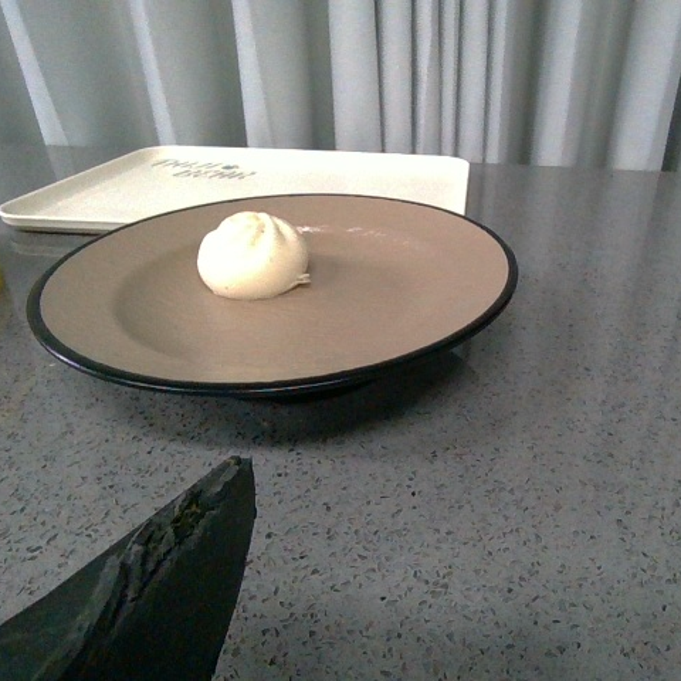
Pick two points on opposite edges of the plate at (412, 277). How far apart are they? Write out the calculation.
True size ~ 20.3 cm
Edges: (30, 295), (511, 295)
Size in the image = 511 - 30 = 481 px
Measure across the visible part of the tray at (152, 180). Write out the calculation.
True size ~ 41.3 cm
Edges: (25, 195), (467, 171)
Size in the image = sqrt((467 - 25)**2 + (195 - 171)**2) = 443 px
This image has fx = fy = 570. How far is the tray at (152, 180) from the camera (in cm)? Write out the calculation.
Distance from the camera = focal length * true size / size in the image = 570 * 41.3 / 443 = 53.1 cm
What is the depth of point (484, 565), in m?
0.18
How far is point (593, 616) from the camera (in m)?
0.17
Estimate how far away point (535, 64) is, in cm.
65.2
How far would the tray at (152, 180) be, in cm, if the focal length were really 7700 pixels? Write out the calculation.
Distance from the camera = focal length * true size / size in the image = 7700 * 41.3 / 443 = 717.9 cm
